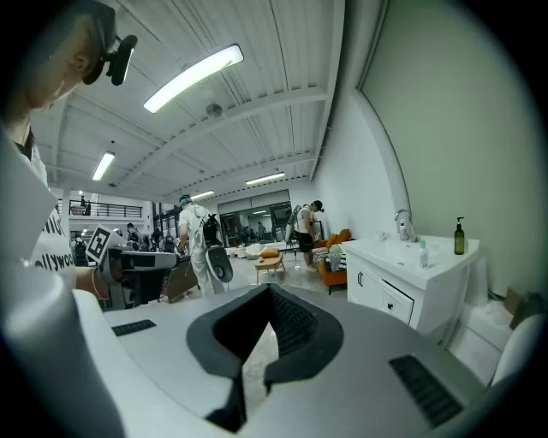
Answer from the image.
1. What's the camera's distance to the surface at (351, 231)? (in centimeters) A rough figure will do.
Approx. 204 cm
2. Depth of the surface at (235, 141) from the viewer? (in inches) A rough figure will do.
Approx. 91 in
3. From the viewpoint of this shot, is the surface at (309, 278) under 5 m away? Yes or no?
Yes
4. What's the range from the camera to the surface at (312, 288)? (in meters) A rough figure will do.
Approx. 1.88 m
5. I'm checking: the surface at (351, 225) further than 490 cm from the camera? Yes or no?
No
